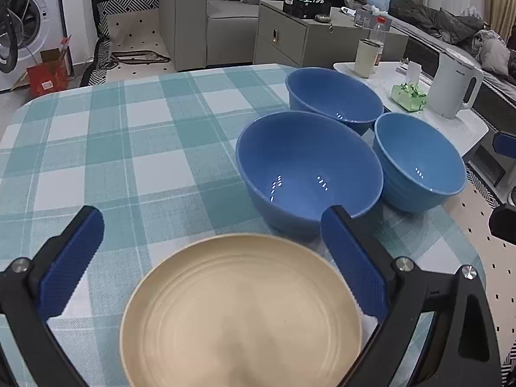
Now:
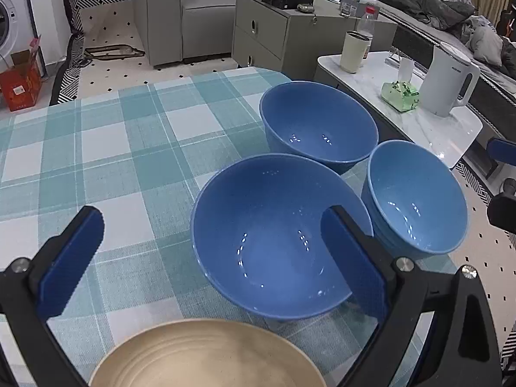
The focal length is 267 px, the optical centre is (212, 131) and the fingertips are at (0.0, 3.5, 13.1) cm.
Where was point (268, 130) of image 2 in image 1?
[292, 98]
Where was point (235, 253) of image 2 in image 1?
[270, 190]
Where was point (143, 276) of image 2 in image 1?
[184, 214]
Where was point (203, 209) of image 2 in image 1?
[242, 152]
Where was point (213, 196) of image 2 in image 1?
[250, 143]
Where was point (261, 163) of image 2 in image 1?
[288, 119]
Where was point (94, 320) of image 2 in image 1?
[136, 251]
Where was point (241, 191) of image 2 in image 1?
[273, 140]
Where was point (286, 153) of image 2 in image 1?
[309, 112]
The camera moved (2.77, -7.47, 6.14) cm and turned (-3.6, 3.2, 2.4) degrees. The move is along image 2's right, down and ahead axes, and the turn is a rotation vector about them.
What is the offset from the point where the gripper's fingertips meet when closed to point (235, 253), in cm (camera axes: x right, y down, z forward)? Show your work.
Match in image 1: (270, 190)
Lens distortion: too large to triangulate
Depth by eye ≈ 25.1 cm
Right of the camera ≈ 2.3 cm
Down from the camera ≈ 12.5 cm
From the fingertips = (right, down, depth) − fingertips = (2.3, 12.5, 25.1) − (0.0, 3.5, 13.1) = (2.3, 9.0, 12.0) cm
Would the fingertips close on that exact spot? no
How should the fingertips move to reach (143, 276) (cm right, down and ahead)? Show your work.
Match in image 1: (184, 214)
Lens distortion: too large to triangulate
Depth by eye ≈ 24.8 cm
Right of the camera ≈ -7.3 cm
Down from the camera ≈ 15.6 cm
From the fingertips = (right, down, depth) − fingertips = (-7.3, 15.6, 24.8) − (0.0, 3.5, 13.1) = (-7.3, 12.1, 11.7) cm
Would the fingertips close on that exact spot? no
